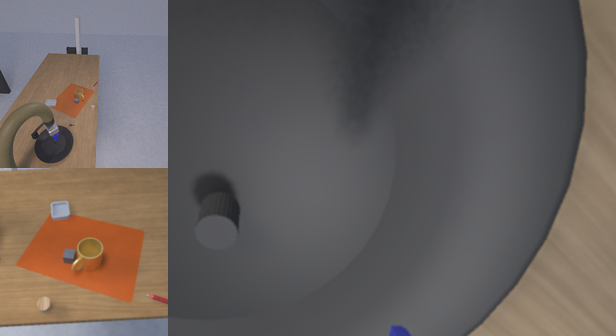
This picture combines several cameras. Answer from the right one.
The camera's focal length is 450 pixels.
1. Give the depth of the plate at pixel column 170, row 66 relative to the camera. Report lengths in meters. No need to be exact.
Close to 0.14m.
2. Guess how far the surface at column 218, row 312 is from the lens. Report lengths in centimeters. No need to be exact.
About 19cm from the camera.
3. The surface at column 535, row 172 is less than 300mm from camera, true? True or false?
true
